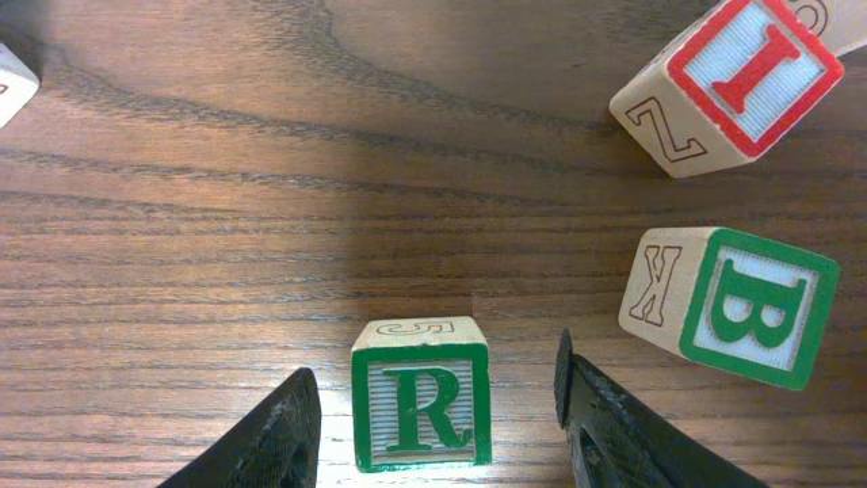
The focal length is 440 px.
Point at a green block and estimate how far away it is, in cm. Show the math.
Position in the image: (420, 357)
Edges: (352, 397), (489, 390)
Span in pixels = sqrt((489 - 352)^2 + (397 - 390)^2) = 137 px
Real span ≈ 3.0 cm
Distance from the camera = focal length * real span / span in pixels = 440 * 3.0 / 137 = 9.6 cm
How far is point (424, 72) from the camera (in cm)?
12.6
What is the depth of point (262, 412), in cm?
7.2
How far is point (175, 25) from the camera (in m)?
0.124
